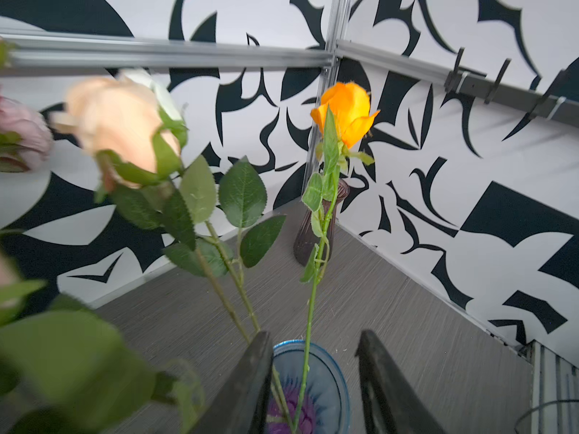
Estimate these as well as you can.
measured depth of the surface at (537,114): 378 mm
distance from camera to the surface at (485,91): 420 mm
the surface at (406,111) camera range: 563 mm
